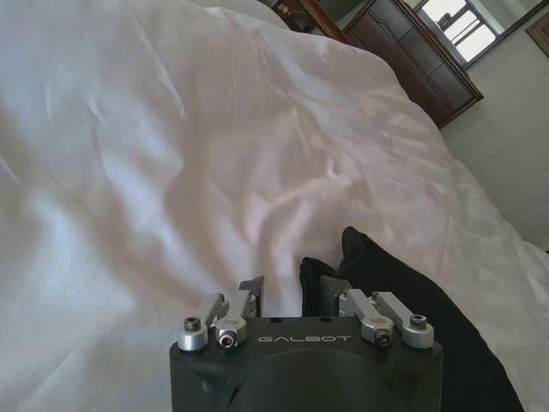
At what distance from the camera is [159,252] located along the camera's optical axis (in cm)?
18.9

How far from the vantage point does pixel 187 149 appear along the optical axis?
23.9 centimetres

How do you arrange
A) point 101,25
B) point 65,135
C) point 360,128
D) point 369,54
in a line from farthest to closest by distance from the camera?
1. point 369,54
2. point 360,128
3. point 101,25
4. point 65,135

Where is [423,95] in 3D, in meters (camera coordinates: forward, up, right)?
(2.638, 0.899, 1.148)

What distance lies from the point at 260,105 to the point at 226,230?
0.590 ft

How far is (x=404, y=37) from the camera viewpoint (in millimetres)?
2557

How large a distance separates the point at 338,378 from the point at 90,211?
14.5 centimetres

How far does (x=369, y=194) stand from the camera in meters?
0.465

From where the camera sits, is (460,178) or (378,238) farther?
(460,178)

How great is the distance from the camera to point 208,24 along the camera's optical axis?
333 mm

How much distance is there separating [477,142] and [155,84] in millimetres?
3369

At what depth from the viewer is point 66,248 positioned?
0.516 ft

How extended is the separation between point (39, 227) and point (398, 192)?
492mm

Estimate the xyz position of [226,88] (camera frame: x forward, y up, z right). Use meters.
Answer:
(0.309, 0.111, -0.046)

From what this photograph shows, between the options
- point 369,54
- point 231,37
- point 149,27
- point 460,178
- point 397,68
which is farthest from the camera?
point 397,68

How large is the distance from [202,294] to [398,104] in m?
1.012

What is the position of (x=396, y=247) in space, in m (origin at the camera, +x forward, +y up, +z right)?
(0.393, -0.043, 0.140)

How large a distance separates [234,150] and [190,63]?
78 millimetres

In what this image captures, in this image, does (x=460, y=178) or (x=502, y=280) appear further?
(x=460, y=178)

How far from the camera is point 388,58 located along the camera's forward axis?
2.654m

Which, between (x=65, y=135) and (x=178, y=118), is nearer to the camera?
(x=65, y=135)

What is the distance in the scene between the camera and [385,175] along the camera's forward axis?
0.557m

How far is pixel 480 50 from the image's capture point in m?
2.738
